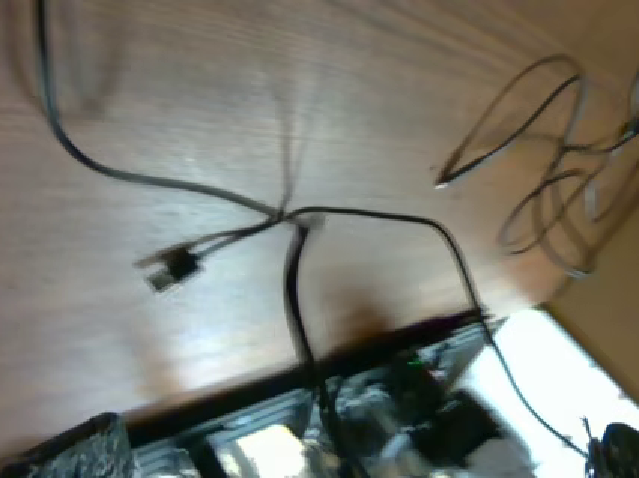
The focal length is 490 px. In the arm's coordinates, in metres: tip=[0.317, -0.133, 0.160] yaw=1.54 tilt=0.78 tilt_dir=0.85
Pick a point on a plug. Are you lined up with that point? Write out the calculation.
Plug: at (179, 262)
Where the gripper would land if lowered straight down: (87, 63)
Gap right in the image ≈ -0.001 m
Gap up in the image ≈ -0.124 m
Image right, in the arm's axes = (cos(yaw), sin(yaw)) = (cos(1.54), sin(1.54)) = (0.031, 1.000)
Image up, in the arm's axes = (-sin(yaw), cos(yaw)) = (-1.000, 0.031)
Move = gap right * image right + gap up * image up = -0.001 * (0.031, 1.000) + (-0.124) * (-1.000, 0.031) = (0.124, -0.005) m
Target = tip + move = (0.317, -0.133) + (0.124, -0.005) = (0.441, -0.138) m
Distance to move = sqrt(0.124^2 + (-0.005)^2) = 0.124 m
Lined up (within 0.02 m)? 0.124 >= 0.02, so no
